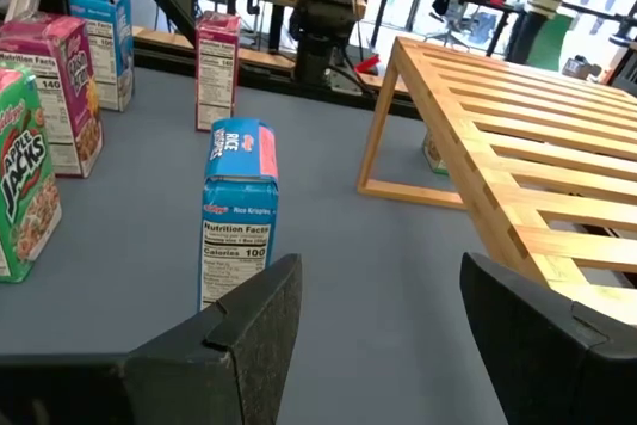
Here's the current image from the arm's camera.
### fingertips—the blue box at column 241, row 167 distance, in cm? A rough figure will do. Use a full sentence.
Measured at the fingertips, my distance to the blue box at column 241, row 167 is 12 centimeters.

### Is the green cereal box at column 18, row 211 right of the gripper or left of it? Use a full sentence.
To reach the green cereal box at column 18, row 211, the hand has to go left.

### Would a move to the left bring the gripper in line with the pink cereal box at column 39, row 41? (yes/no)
Yes.

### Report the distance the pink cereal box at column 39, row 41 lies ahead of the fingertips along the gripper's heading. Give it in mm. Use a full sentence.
For the fingertips to be even with the pink cereal box at column 39, row 41, the arm must advance 207 millimeters.

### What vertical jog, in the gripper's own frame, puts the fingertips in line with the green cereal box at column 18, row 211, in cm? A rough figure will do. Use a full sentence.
For the arm to point straight at the green cereal box at column 18, row 211, its up/down shift in the gripper frame is 3 centimeters down.

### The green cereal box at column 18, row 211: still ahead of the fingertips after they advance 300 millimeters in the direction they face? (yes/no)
No.

